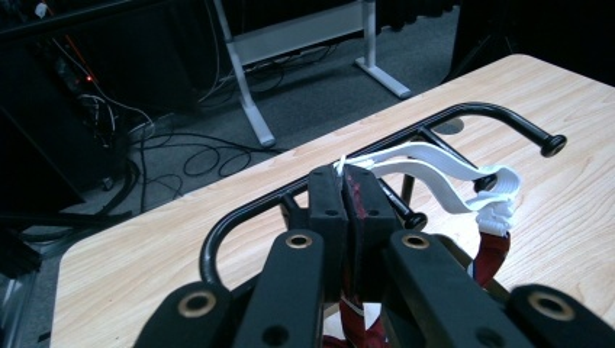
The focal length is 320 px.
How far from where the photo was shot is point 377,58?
195.1 centimetres

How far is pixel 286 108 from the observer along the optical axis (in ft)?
5.56

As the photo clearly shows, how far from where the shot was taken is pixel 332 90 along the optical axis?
174.8 cm

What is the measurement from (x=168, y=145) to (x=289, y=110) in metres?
0.64

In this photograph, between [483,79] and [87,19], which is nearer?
[483,79]

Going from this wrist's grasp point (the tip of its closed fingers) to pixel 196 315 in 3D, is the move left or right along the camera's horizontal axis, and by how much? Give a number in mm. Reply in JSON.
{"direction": "left", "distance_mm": 28}

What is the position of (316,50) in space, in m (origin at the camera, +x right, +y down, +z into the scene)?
(0.060, -0.836, 2.111)

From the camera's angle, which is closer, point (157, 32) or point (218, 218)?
point (218, 218)

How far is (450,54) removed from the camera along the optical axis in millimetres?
1868

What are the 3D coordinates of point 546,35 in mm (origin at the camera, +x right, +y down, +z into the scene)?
(881, -514, 1155)

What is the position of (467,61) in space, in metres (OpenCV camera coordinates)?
(0.710, -0.502, 1.390)

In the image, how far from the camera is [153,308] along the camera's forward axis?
331mm

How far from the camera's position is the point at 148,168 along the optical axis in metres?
1.50

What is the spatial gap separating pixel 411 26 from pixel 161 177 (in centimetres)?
190.2

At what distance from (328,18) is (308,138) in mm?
641

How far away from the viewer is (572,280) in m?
0.29

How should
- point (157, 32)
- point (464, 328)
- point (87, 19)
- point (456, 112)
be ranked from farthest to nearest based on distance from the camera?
point (157, 32), point (87, 19), point (456, 112), point (464, 328)

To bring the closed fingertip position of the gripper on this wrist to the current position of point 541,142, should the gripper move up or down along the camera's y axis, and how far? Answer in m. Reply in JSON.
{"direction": "up", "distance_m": 0.024}

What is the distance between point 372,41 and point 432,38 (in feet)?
1.92

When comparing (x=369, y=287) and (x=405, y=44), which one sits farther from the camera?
(x=405, y=44)

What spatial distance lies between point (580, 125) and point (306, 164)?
379mm

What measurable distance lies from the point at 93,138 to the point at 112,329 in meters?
1.22

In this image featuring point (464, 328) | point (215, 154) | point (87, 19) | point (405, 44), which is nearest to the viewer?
point (464, 328)

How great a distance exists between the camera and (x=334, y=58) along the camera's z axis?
79.11 inches

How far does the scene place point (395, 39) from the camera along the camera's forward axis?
209.2 cm

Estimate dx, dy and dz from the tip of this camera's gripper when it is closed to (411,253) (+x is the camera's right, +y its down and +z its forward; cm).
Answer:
(1.3, 0.9, -4.6)

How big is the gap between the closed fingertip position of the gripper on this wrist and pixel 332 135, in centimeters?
37.9
